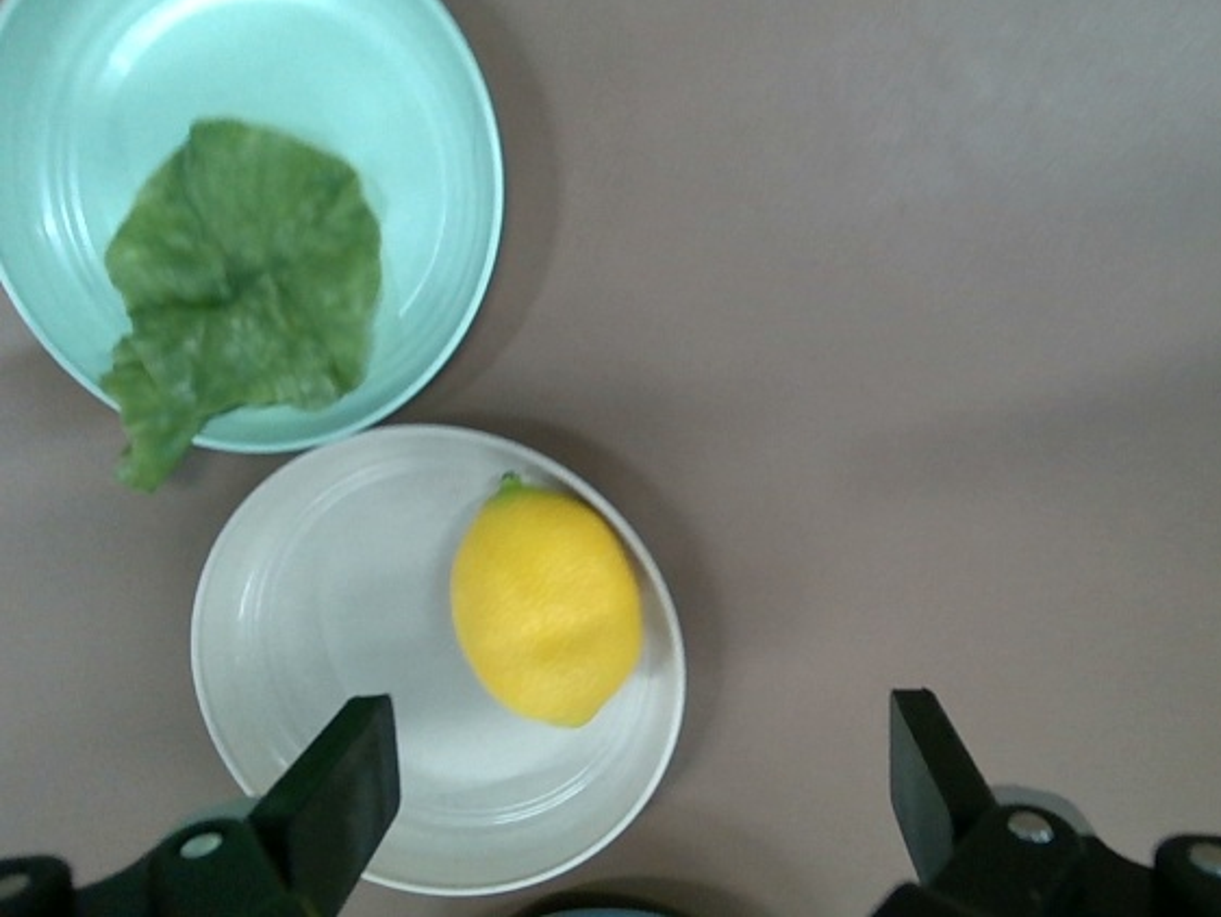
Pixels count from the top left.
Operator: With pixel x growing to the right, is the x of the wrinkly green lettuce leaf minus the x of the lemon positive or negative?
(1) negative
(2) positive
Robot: 1
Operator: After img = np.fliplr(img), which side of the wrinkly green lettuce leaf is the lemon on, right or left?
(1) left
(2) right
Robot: 1
